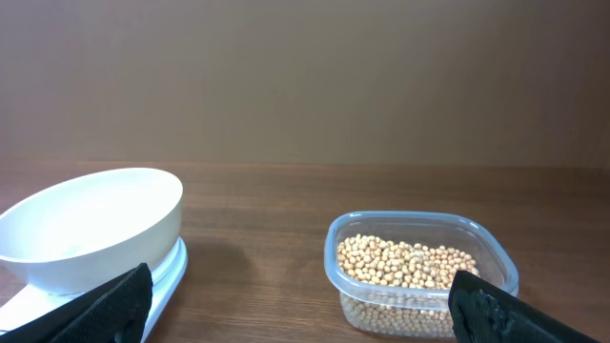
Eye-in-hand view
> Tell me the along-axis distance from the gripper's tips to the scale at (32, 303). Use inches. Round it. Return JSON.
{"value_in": 6}
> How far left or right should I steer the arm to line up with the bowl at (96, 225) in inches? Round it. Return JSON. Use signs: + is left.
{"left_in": 10}
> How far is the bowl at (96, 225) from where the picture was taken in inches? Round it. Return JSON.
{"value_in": 14}
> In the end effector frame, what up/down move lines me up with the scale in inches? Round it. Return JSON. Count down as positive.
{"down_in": 7}
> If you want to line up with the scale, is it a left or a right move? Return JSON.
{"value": "left"}
